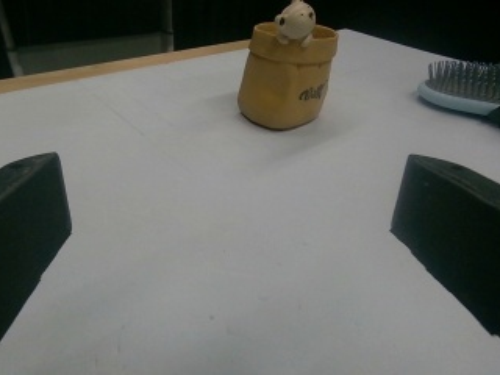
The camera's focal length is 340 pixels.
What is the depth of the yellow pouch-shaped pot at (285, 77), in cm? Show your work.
True span ≈ 7.3 cm
Edge pixels: (248, 56), (329, 74)
Span in the image = √((329 − 248)² + (74 − 56)²) = 83 px
Distance from the camera = focal length × true span ÷ span in the image = 340 × 7.3 ÷ 83 = 29.9 cm
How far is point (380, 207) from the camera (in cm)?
22.8
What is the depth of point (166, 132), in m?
0.297
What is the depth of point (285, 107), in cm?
29.1
